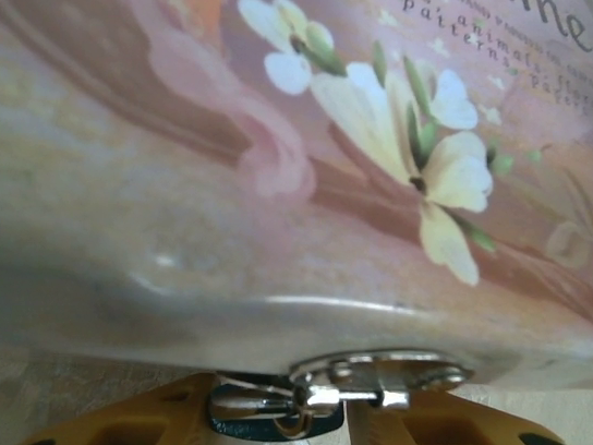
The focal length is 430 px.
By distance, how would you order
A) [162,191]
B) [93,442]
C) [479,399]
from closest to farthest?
[162,191]
[93,442]
[479,399]

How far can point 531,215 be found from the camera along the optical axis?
6.2 cm

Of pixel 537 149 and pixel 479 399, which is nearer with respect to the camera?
pixel 537 149

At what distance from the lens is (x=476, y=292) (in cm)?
5.2

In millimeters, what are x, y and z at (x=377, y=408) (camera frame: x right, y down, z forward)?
(13, 30, 69)

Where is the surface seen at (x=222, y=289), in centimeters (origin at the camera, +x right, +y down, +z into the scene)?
(-0.7, 0.7, 4.1)

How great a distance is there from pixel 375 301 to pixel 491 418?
40 mm

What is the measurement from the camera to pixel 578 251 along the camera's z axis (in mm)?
65

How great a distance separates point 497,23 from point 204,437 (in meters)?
0.089

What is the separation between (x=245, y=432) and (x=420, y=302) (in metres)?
0.051

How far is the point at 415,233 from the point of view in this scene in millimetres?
52

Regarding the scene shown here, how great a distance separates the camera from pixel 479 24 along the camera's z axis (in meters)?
0.074

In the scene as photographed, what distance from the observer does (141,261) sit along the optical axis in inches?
1.55

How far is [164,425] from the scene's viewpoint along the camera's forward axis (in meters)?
0.068

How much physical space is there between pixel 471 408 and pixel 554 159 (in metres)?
0.043

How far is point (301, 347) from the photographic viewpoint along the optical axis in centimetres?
5.1

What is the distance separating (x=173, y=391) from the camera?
3.12 inches

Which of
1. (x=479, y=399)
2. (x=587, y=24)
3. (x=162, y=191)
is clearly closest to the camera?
(x=162, y=191)

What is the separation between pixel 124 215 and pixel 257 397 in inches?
1.83

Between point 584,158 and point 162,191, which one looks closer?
point 162,191

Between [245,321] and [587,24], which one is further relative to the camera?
[587,24]

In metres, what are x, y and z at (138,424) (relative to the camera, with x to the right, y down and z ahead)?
(-0.026, 0.034, 0.069)
